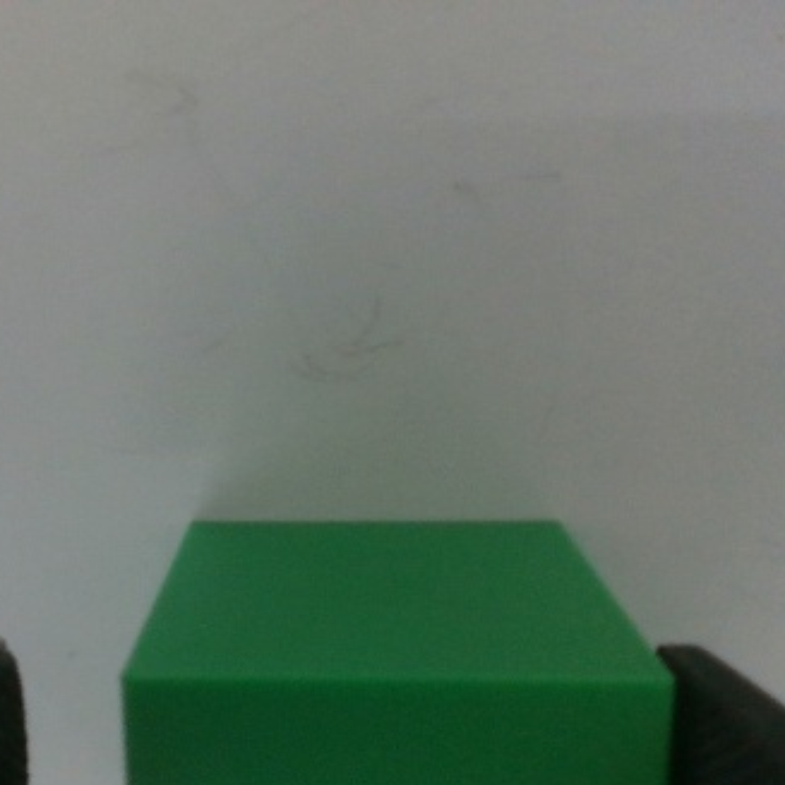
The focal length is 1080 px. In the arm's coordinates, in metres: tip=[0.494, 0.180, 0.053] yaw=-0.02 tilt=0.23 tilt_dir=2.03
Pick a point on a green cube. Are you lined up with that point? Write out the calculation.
Green cube: pixel (397, 682)
Going straight down, the gripper lands at: (331, 720)
Error right in the image ≈ 0.007 m
Error up in the image ≈ 0.011 m
Image right, in the arm's axes = (cos(yaw), sin(yaw)) = (cos(-0.02), sin(-0.02)) = (1.000, -0.020)
Image up, in the arm's axes = (-sin(yaw), cos(yaw)) = (0.020, 1.000)
Move = error right * image right + error up * image up = 0.007 * (1.000, -0.020) + 0.011 * (0.020, 1.000) = (0.007, 0.011) m
Target = tip + move = (0.494, 0.180) + (0.007, 0.011) = (0.501, 0.191) m
Distance to move = sqrt(0.007^2 + 0.011^2) = 0.013 m
Lined up (within 0.02 m)? 0.013 < 0.02, so yes
